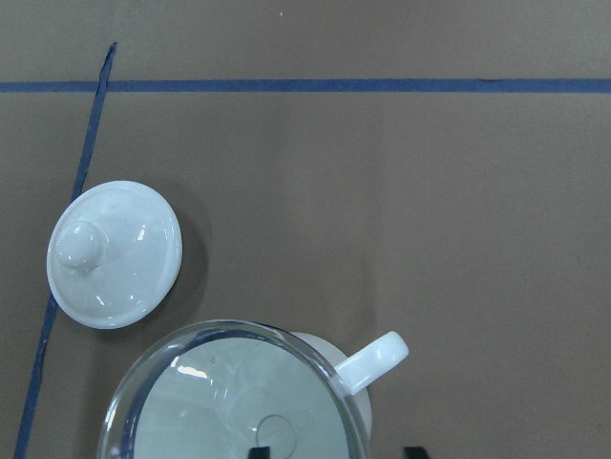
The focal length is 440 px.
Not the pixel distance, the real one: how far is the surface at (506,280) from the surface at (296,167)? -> 6.1in
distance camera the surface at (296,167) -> 12.4in
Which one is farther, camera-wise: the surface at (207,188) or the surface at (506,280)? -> the surface at (207,188)
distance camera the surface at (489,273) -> 10.7in
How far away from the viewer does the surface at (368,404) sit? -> 10.6in
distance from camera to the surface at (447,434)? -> 10.2in
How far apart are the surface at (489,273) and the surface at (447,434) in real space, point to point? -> 3.9in
